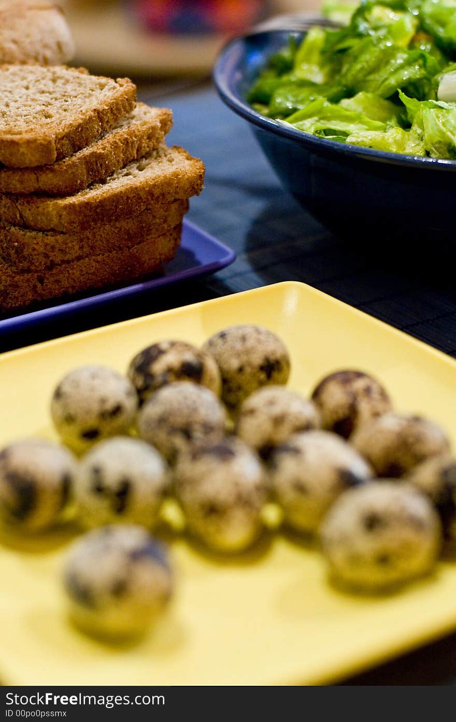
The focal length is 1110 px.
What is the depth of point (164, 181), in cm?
45.8
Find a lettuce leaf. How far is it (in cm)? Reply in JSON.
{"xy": [331, 119], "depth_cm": 49.3}
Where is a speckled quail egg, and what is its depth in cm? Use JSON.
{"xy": [380, 536], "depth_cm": 28.6}
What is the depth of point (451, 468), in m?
0.301
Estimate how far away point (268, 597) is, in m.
0.296
